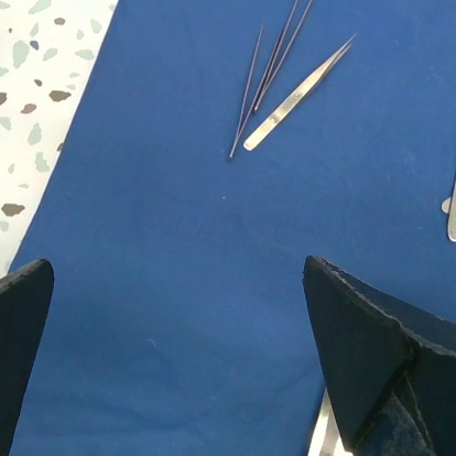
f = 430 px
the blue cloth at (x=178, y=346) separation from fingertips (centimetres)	20.2
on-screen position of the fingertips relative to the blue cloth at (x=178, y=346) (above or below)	above
